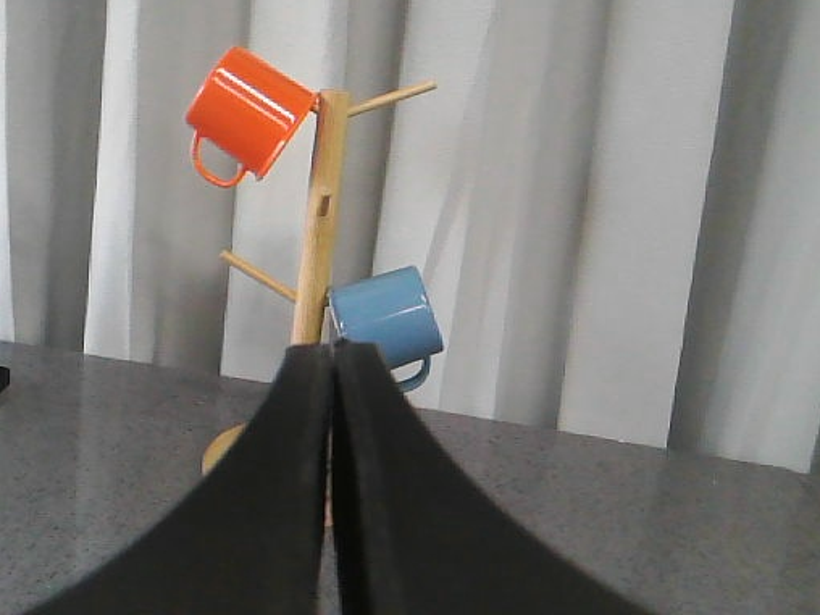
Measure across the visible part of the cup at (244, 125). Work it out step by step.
True size ≈ 6.7 cm
Endpoints: (197, 94), (280, 149)
Apparent size = √((280 - 197)² + (149 - 94)²) = 100 px
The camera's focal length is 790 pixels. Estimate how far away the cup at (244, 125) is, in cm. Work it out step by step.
Distance from the camera = focal length · true size / apparent size = 790 · 6.7 / 100 = 52.9 cm
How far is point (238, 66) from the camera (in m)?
0.531
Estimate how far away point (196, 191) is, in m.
0.747
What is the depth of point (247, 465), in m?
0.079
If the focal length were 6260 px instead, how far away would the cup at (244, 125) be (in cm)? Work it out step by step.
Distance from the camera = focal length · true size / apparent size = 6260 · 6.7 / 100 = 419.4 cm
